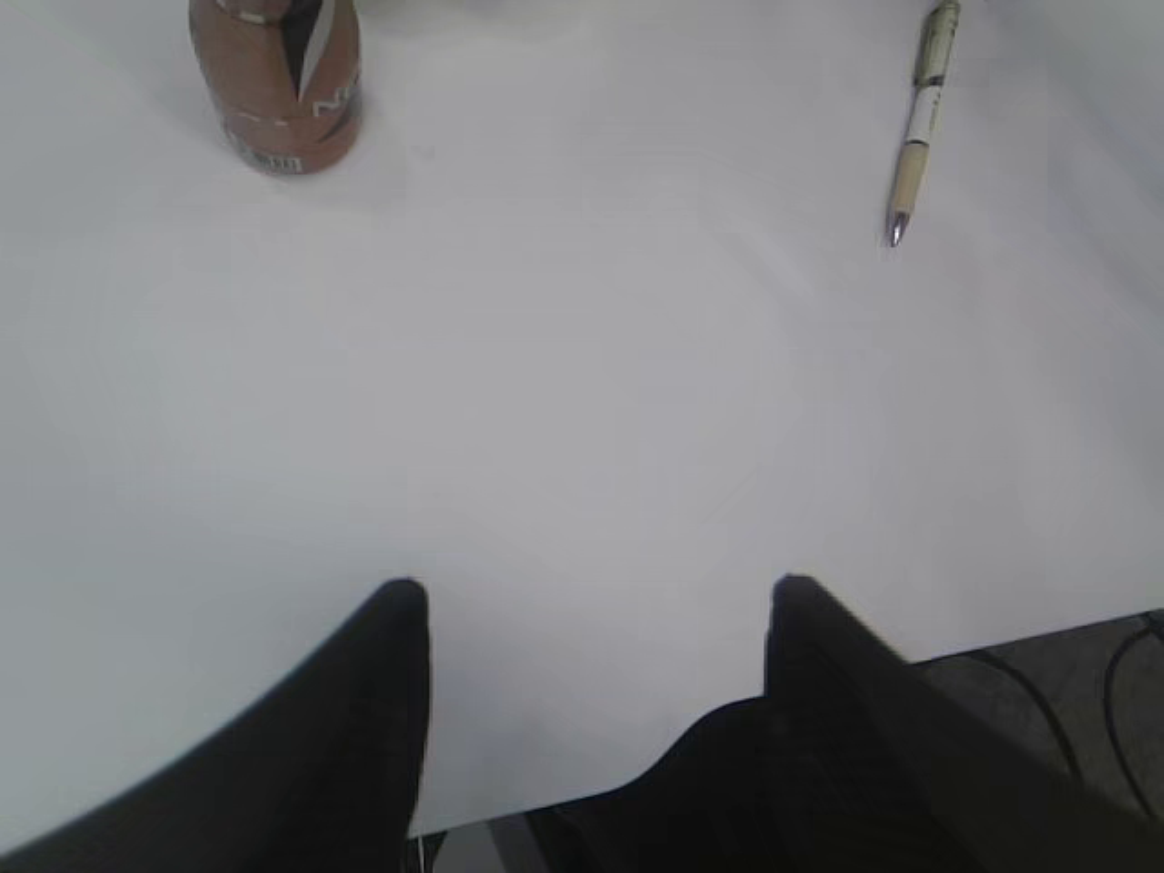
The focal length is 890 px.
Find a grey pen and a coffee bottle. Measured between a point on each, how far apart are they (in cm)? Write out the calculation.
Grey pen: pixel (932, 68), depth: about 46.1 cm
Coffee bottle: pixel (280, 59), depth: about 29.7 cm
Offset across the image: about 28.4 cm
Depth offset = 46.1 - 29.7 = 16.4 cm
Total distance = sqrt(offset across the image^2 + depth offset^2) = sqrt(28.4^2 + 16.4^2) = 32.8 cm
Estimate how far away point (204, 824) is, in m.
0.07
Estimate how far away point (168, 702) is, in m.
0.34
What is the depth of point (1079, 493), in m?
0.45
